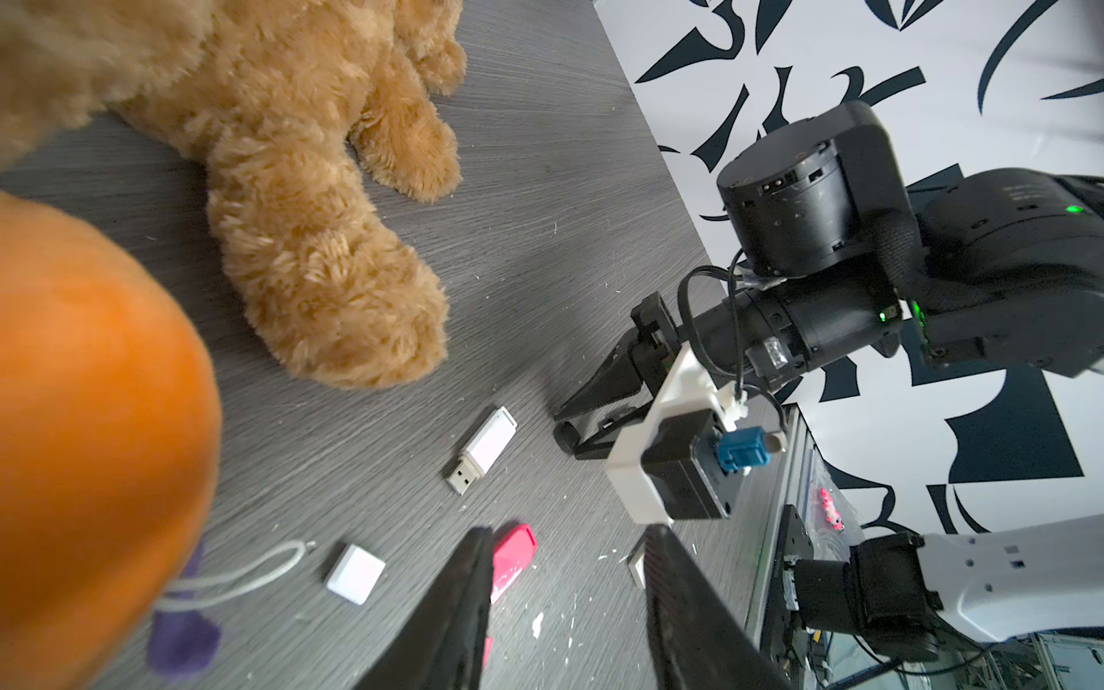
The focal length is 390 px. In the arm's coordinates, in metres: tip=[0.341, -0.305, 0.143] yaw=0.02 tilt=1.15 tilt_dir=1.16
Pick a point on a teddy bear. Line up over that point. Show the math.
Teddy bear: at (310, 238)
Going straight down, the gripper lands at: (378, 556)
Offset right in the image ≈ -0.067 m
Offset up in the image ≈ 0.088 m
Image right, in the arm's axes = (cos(yaw), sin(yaw)) = (cos(0.02), sin(0.02)) = (1.000, 0.020)
Image up, in the arm's axes = (-sin(yaw), cos(yaw)) = (-0.020, 1.000)
Move = offset right × image right + offset up × image up = -0.067 × (1.000, 0.020) + 0.088 × (-0.020, 1.000) = (-0.069, 0.087) m
Target = tip + move = (0.341, -0.305) + (-0.069, 0.087) = (0.272, -0.218) m
Length of the move = √((-0.069)² + 0.087²) = 0.111 m
Lined up before moving (within 0.02 m)? 0.111 ≥ 0.02, so no
